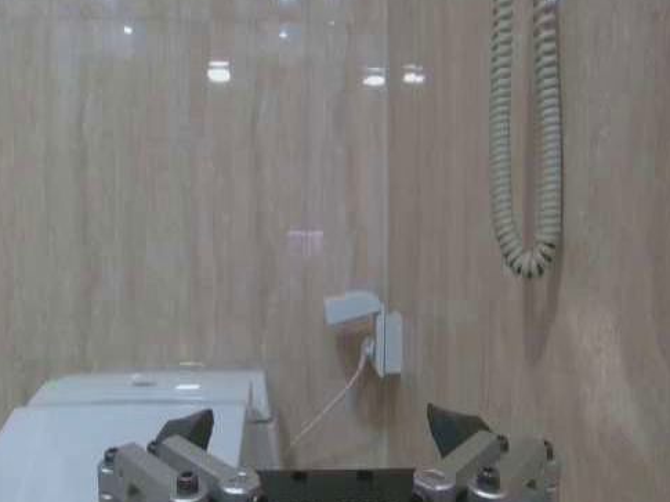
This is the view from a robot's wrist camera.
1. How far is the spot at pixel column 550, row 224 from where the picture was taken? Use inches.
Its depth is about 12.3 in.
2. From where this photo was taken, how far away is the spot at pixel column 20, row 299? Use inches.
Depth: 34.9 in.
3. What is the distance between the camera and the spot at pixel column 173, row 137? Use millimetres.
Somewhere near 958 mm.
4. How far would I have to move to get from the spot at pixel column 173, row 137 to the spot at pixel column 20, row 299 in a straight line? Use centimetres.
That's roughly 41.5 cm.
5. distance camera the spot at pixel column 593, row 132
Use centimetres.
27.4 cm.
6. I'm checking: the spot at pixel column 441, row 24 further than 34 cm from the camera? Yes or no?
Yes
